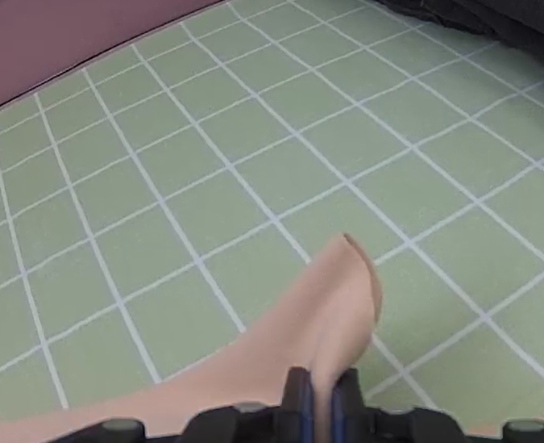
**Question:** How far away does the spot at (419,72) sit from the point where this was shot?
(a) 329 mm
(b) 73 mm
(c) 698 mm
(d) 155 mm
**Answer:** a

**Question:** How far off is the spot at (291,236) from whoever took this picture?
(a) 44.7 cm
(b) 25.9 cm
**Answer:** b

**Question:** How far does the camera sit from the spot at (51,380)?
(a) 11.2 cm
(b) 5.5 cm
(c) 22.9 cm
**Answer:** c

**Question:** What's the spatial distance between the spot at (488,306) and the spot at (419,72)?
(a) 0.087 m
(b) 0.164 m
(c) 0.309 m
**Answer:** b

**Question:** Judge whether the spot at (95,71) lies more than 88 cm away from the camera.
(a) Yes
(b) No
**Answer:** b

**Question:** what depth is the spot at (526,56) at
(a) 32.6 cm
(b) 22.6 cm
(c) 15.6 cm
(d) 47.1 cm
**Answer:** a

